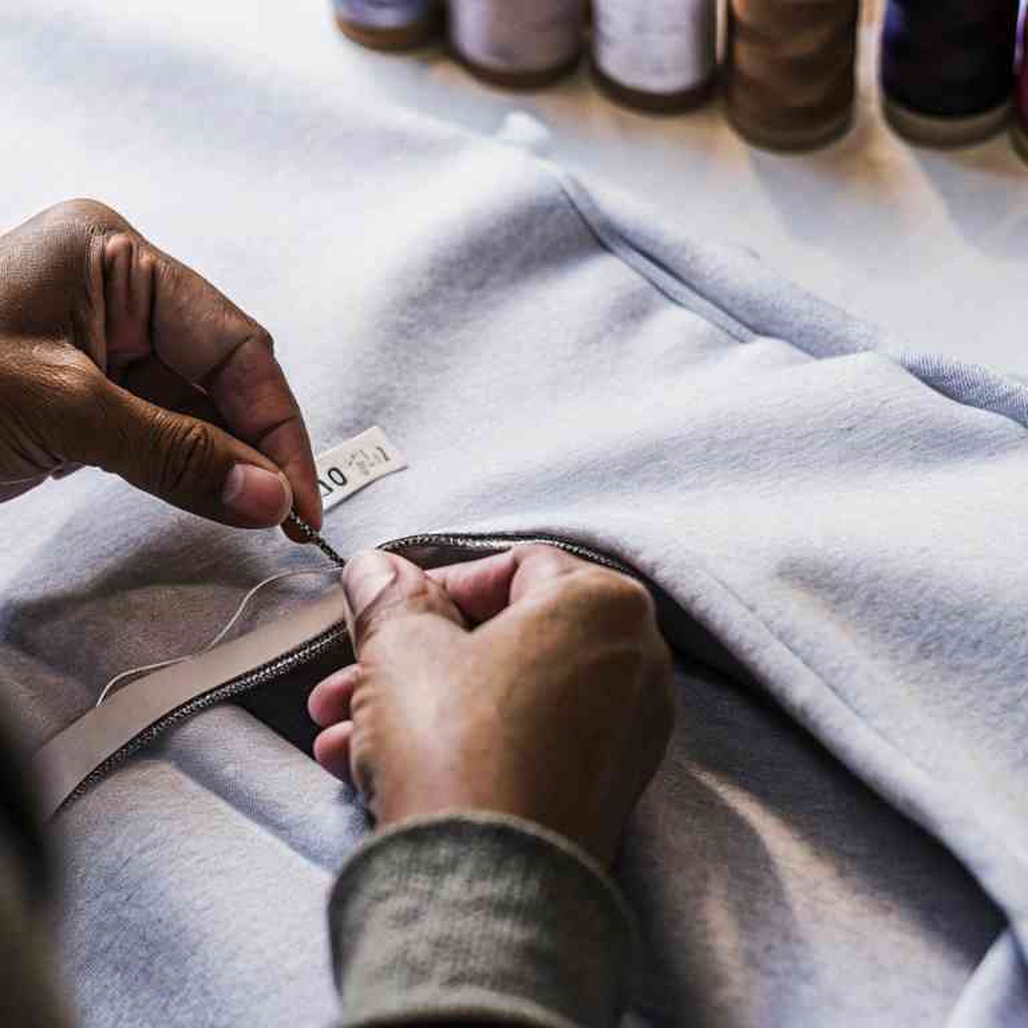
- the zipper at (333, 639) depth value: 65.4 centimeters
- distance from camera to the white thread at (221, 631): 67.1 centimeters
